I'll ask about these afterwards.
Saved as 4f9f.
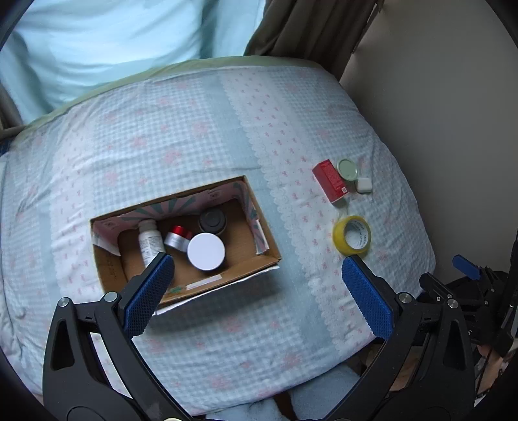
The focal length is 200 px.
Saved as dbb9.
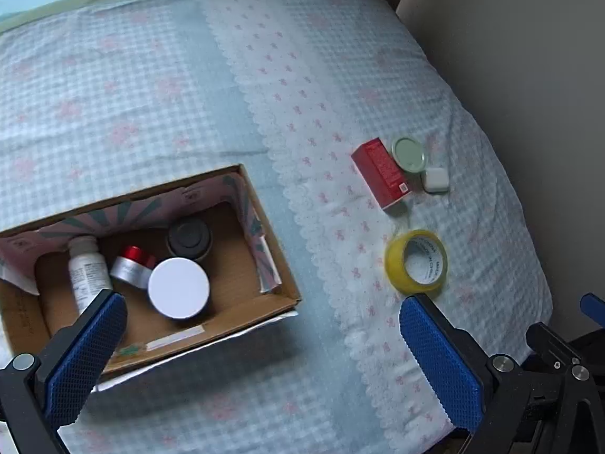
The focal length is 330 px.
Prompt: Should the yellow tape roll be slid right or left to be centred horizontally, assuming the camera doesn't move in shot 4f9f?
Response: Left

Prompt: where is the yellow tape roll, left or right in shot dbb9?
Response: Right

